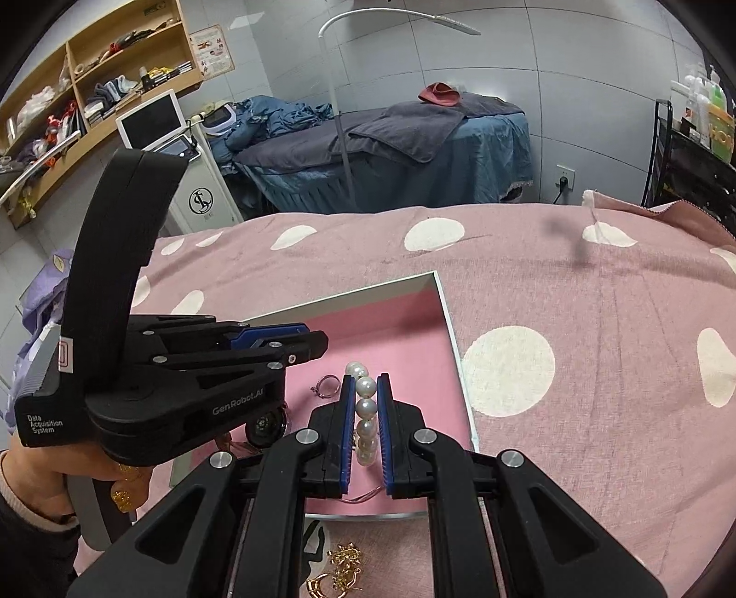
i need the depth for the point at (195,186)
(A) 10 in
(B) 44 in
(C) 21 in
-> (B) 44 in
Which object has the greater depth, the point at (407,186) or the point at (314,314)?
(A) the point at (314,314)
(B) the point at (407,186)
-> (B) the point at (407,186)
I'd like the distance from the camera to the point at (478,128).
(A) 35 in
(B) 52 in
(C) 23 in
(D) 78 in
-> (C) 23 in
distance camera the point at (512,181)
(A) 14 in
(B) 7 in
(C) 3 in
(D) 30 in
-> (D) 30 in
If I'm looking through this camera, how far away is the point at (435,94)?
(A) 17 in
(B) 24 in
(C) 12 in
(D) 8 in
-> (B) 24 in
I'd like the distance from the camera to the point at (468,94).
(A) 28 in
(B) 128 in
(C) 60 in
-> (A) 28 in
